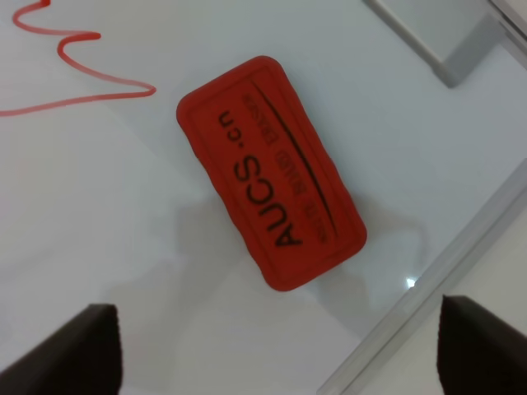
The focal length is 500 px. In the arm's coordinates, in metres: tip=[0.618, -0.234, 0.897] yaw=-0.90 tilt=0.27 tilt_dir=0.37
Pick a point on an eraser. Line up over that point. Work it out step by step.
Eraser: at (305, 220)
Spot straight below the gripper: (239, 221)
Offset right in the image ≈ 0.033 m
Offset up in the image ≈ 0.000 m
Image right, in the arm's axes = (cos(yaw), sin(yaw)) = (cos(-0.90), sin(-0.90)) = (0.622, -0.783)
Image up, in the arm's axes = (-sin(yaw), cos(yaw)) = (0.783, 0.622)
Move = offset right * image right + offset up * image up = 0.033 * (0.622, -0.783) + 0.000 * (0.783, 0.622) = (0.021, -0.026) m
Goal = tip + move = (0.618, -0.234) + (0.021, -0.026) = (0.639, -0.260) m
Length of the move = sqrt(0.021^2 + (-0.026)^2) = 0.033 m
Already lined up (within 0.02 m)? 0.033 >= 0.02, so no
